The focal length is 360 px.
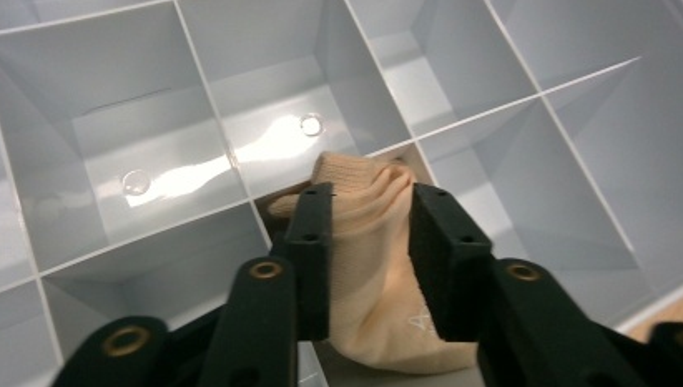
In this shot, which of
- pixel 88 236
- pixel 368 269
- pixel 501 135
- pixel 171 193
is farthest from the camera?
pixel 501 135

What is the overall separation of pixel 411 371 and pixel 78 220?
13.4 centimetres

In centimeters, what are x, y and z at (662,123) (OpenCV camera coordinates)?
(14.7, -3.2, 16.6)

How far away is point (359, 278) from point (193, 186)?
0.314 ft

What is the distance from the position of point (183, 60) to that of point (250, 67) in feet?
0.115

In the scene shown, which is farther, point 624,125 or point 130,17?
point 624,125

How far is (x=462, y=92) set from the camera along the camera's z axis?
0.191 metres

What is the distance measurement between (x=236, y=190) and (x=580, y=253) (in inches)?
6.35

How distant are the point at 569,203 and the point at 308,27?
0.478ft

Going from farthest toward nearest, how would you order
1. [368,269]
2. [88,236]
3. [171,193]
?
[171,193], [88,236], [368,269]

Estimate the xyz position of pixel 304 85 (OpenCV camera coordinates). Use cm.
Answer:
(-1.9, -5.6, 18.8)

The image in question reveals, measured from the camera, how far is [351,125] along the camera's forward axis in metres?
0.182

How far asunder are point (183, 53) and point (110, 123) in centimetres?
4.9

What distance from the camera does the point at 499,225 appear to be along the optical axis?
190 mm

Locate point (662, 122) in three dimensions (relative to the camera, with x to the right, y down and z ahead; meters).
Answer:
(0.147, -0.033, 0.166)

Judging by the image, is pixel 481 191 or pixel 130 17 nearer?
pixel 130 17

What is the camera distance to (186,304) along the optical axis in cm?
15.0

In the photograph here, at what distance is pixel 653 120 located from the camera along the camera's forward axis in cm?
16.8

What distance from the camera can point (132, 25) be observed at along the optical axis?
127 millimetres

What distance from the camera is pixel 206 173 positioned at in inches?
6.55

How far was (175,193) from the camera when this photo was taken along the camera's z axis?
0.529 ft

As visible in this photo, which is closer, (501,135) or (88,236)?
(88,236)

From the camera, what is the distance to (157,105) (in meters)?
0.169
